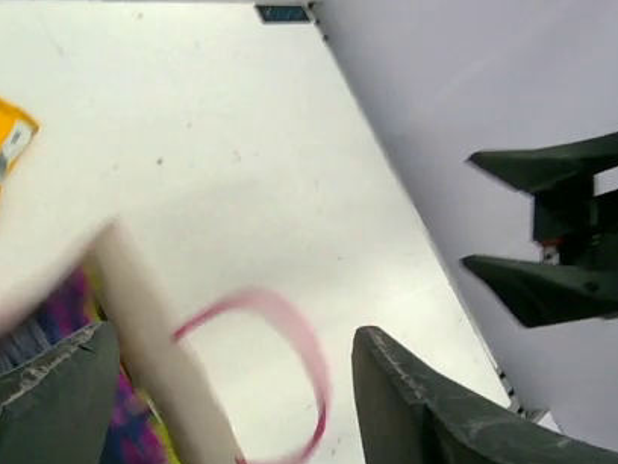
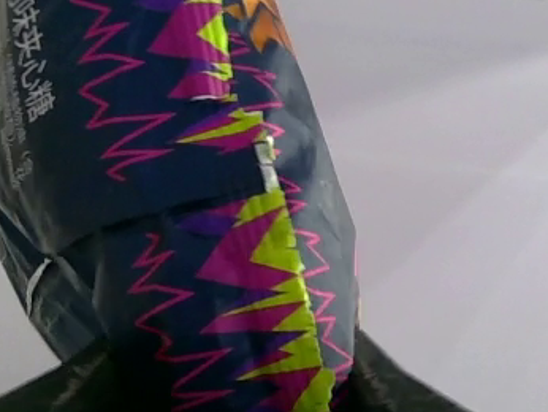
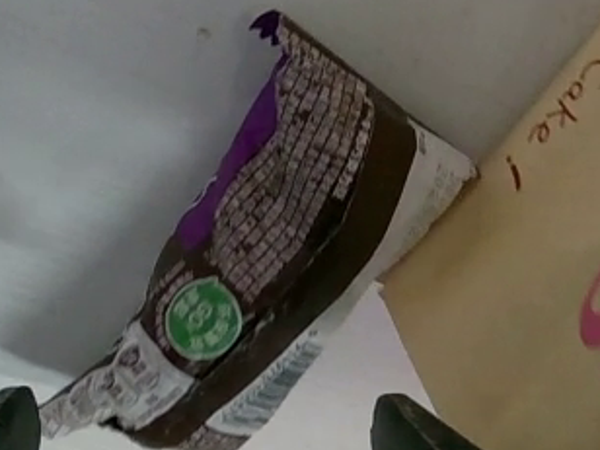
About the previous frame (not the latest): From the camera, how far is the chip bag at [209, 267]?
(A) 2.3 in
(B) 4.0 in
(B) 4.0 in
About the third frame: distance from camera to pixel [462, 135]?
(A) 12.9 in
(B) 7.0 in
(B) 7.0 in
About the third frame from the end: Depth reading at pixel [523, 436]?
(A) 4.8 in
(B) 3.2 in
(B) 3.2 in
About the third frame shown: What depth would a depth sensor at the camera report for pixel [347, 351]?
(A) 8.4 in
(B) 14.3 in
(A) 8.4 in
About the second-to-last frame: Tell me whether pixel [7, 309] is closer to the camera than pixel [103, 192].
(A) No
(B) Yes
(A) No
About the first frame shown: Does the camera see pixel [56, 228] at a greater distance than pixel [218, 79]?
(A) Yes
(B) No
(B) No
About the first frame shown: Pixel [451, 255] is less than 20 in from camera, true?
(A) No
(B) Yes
(A) No
